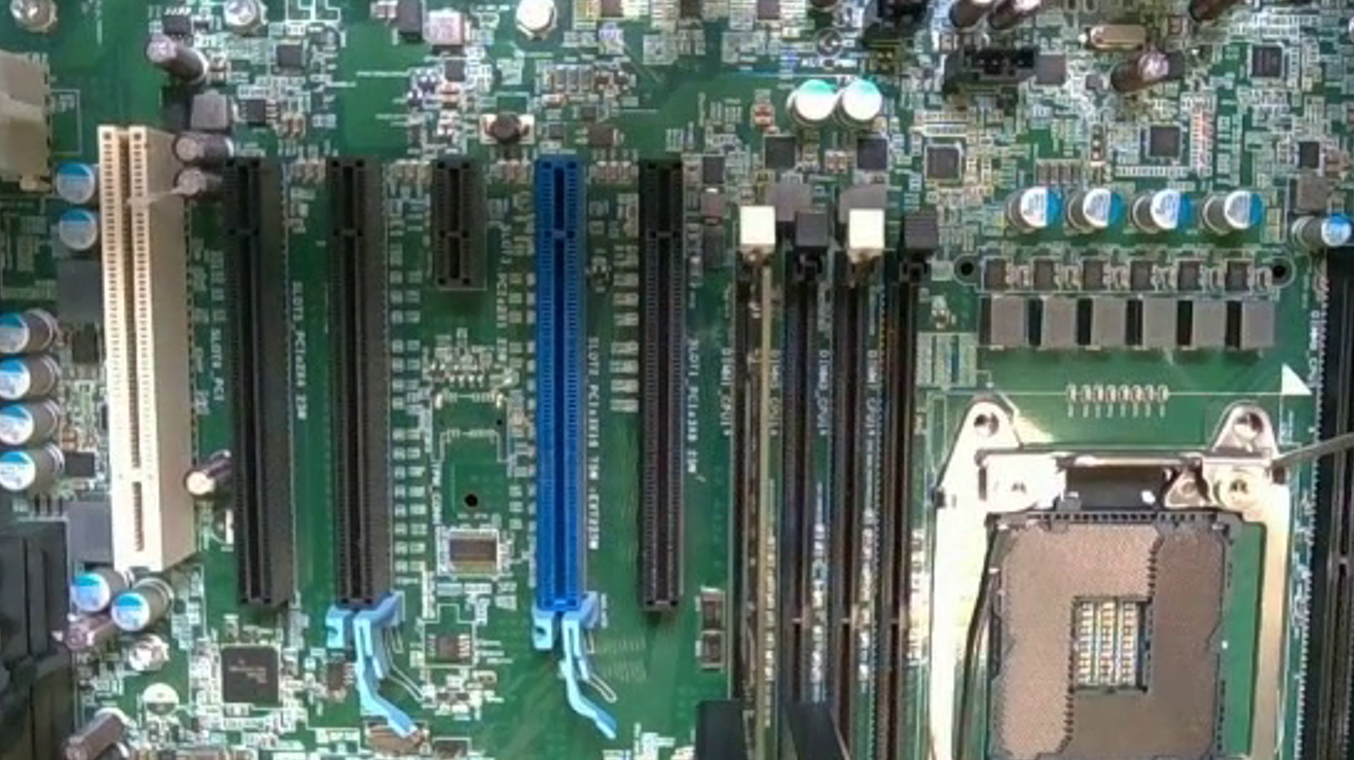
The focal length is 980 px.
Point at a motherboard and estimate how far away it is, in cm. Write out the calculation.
Location: (555, 326)
Opposite edges: (8, 451), (1319, 415)
Size in pixels = √((1319 − 8)² + (451 − 415)²) = 1311 px
Physical size ≈ 27.3 cm
Depth = focal length × physical size / size in pixels = 980 × 27.3 / 1311 = 20.4 cm
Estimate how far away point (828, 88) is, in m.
0.193
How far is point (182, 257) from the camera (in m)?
0.197
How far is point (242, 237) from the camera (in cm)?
19.3
